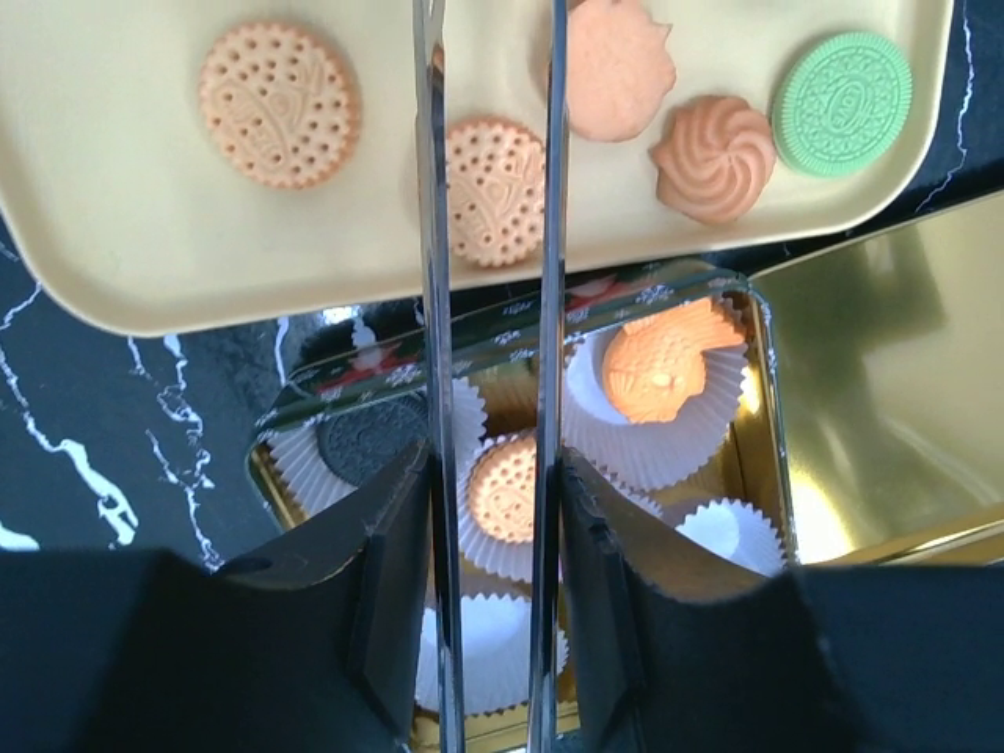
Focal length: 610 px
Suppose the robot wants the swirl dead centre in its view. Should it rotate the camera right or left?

right

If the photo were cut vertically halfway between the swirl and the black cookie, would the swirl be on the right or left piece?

right

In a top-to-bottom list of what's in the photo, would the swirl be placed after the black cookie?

no

